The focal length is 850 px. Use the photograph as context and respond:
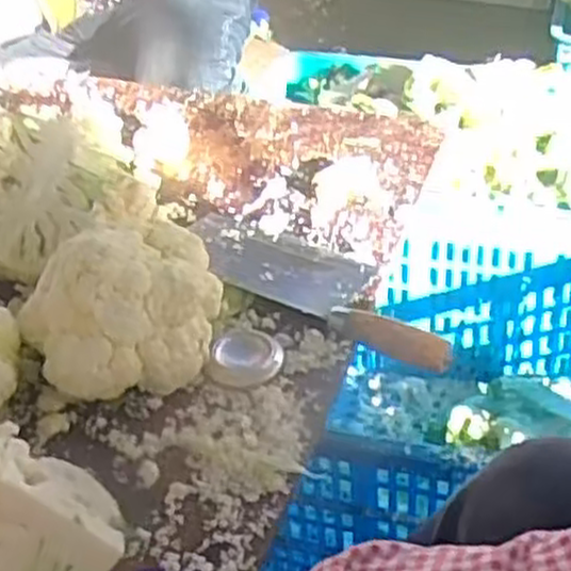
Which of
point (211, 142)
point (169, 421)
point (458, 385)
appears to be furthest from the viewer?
point (458, 385)

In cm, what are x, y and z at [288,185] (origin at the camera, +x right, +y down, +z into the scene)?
(0.3, -10.1, 86.1)

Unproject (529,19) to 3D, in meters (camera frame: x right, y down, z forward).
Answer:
(0.561, -0.609, 1.924)

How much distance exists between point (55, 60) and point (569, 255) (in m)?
0.798

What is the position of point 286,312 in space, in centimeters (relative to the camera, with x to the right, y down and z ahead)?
(0.0, 2.2, 70.7)

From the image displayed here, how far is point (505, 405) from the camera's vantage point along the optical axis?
0.973 m

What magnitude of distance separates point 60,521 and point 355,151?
53.5 cm

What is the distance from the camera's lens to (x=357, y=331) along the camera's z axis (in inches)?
26.26

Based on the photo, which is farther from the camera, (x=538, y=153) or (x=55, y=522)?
(x=538, y=153)

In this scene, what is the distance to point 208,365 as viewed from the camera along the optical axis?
2.126 feet

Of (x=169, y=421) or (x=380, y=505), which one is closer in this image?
(x=169, y=421)

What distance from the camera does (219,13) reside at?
1.118 m

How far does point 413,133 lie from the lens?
939mm

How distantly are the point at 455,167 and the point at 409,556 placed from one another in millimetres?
692

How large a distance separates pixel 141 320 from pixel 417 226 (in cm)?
46.7

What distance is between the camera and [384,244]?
786 millimetres

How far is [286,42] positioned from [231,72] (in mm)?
647

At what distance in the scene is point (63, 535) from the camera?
493 mm

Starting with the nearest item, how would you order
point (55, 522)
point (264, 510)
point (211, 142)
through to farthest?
point (55, 522)
point (264, 510)
point (211, 142)

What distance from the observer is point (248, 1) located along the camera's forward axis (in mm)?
1226

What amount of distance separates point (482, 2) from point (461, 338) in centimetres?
112.0

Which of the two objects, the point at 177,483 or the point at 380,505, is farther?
the point at 380,505

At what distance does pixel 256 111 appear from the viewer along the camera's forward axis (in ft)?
3.190
